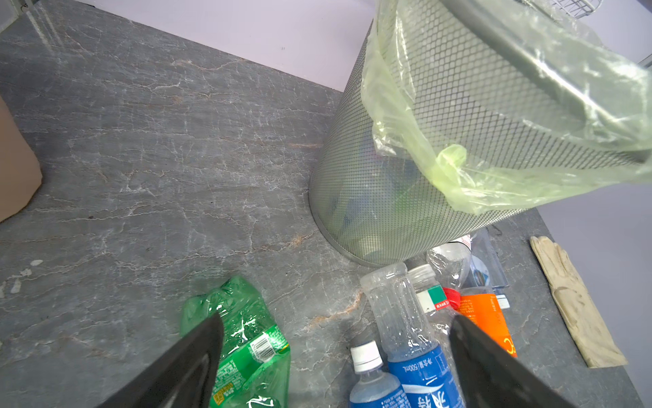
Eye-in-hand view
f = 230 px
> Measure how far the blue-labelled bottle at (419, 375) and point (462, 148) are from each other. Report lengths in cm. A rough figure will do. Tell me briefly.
Somewhere around 23cm.
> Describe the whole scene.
A mesh waste bin with a pale green plastic liner stands on a grey, veined floor near a light wall. Several plastic bottles lie on the floor in front of it, including a crushed green one and some with blue labels. A beige work glove lies to the right, and dark gripper fingers show at the bottom edge.
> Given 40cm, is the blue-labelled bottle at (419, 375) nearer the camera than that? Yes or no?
yes
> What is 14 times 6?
It is 84.
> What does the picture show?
It shows a lined mesh bin on a grey floor with empty plastic bottles and a glove lying around it, seen from a gripper's camera.
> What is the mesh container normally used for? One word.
Rubbish
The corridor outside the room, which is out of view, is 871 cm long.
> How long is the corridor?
The corridor is 871 cm long.
